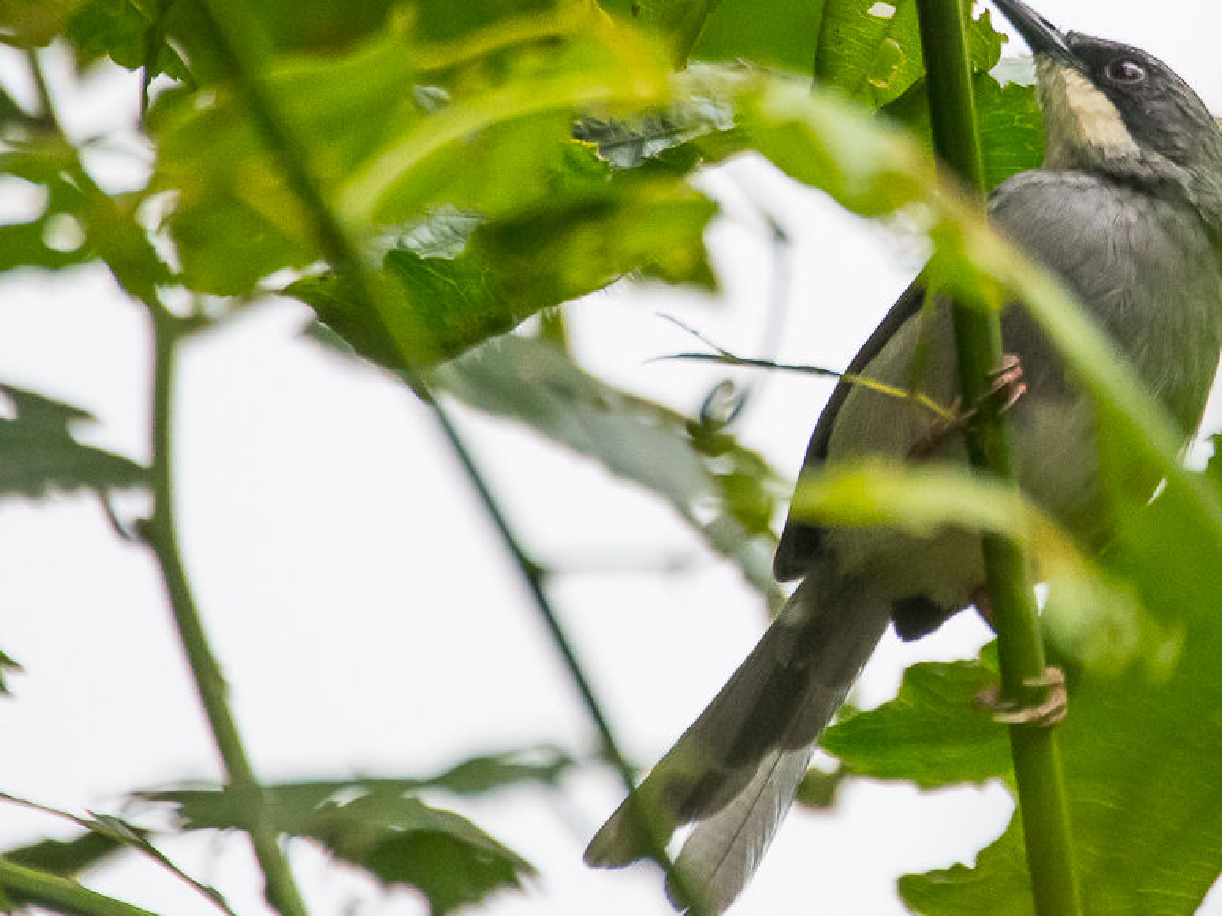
Depth of the blurred leaf near (x=393, y=828) from the viewer?
a) 26.7 centimetres b) 45.1 centimetres
a)
